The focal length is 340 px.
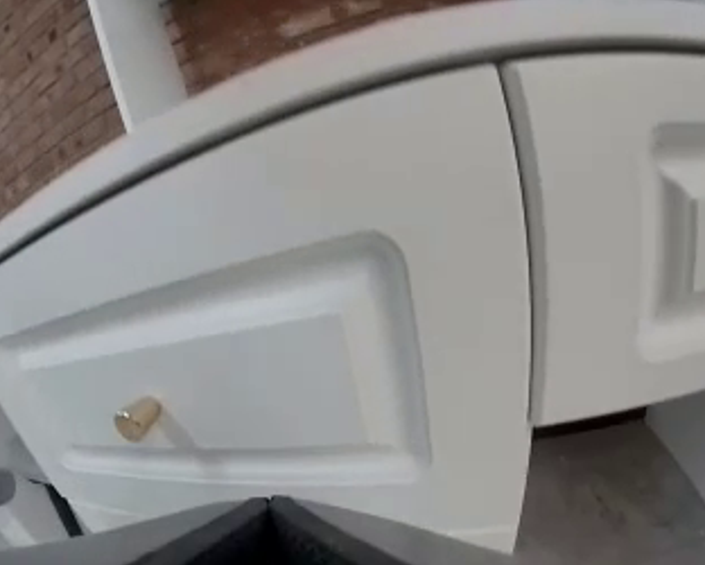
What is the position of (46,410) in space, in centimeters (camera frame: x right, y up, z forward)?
(-22.3, -9.0, 17.6)

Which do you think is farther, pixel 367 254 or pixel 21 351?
pixel 21 351

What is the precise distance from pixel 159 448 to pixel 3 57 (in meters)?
1.39

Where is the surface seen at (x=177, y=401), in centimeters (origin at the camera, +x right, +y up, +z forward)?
(-9.2, -6.3, 15.8)

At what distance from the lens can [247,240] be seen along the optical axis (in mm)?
131

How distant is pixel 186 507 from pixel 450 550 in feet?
0.66

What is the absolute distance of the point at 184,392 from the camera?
0.512 ft

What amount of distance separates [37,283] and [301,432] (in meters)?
0.17

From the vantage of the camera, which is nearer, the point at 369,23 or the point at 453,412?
the point at 453,412

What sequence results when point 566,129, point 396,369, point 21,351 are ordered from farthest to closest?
1. point 21,351
2. point 396,369
3. point 566,129

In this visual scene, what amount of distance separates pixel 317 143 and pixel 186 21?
34.34 inches

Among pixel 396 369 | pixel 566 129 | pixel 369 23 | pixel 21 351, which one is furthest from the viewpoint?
pixel 369 23

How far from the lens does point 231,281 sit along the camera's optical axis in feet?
0.45

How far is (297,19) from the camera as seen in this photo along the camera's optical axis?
665mm

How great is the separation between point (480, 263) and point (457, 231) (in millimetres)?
14

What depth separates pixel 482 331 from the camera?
0.13 metres

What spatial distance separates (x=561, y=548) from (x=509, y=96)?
0.81 m

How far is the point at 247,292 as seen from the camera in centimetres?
13.9

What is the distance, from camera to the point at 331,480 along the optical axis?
0.17m

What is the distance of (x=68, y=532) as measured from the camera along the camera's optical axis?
0.54m

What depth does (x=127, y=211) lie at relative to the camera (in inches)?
5.12

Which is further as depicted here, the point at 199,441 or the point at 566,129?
the point at 199,441

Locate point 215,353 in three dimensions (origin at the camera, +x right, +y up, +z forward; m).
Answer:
(-0.063, -0.033, 0.147)
